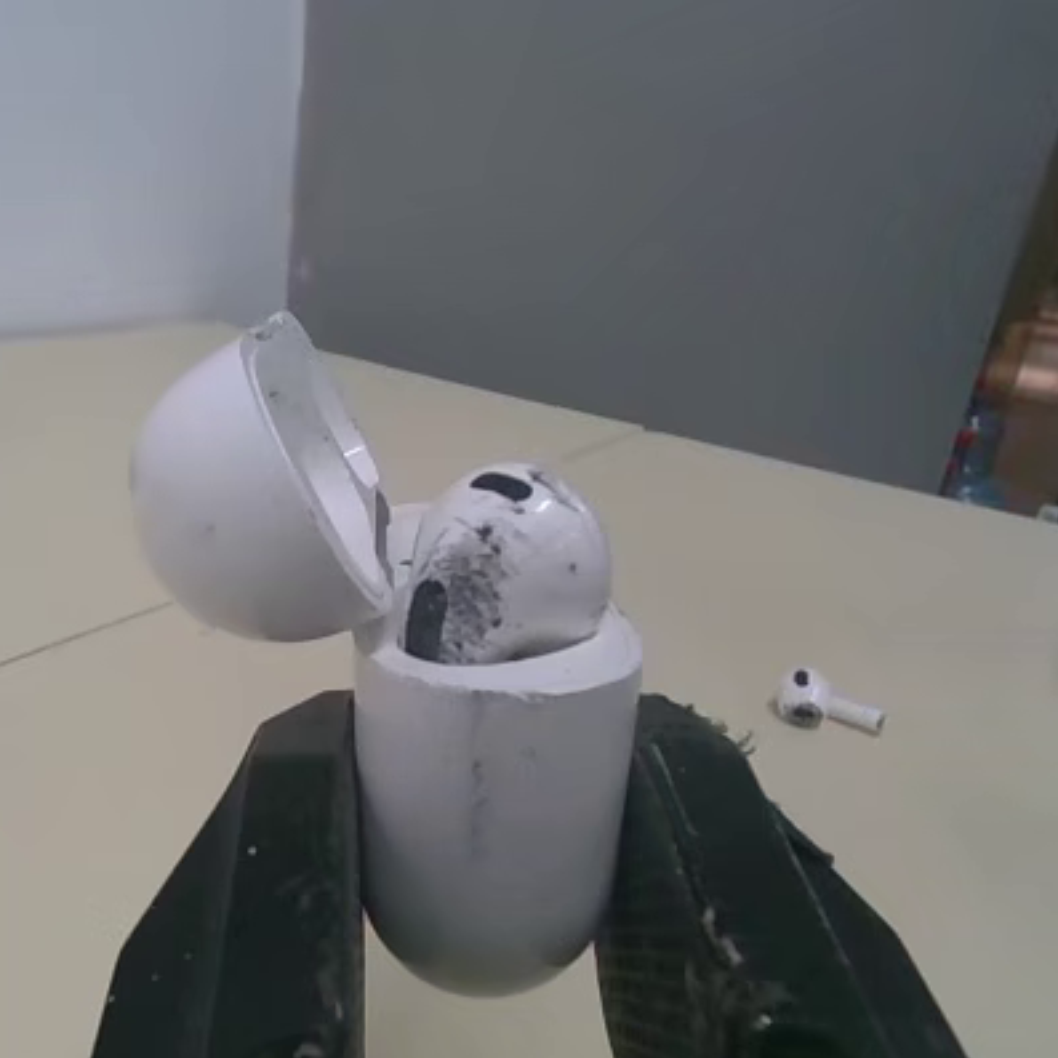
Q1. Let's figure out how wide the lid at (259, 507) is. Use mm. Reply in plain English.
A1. The lid at (259, 507) is roughly 18 mm across.

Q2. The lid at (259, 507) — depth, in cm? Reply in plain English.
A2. The lid at (259, 507) is at a depth of 6.8 cm.

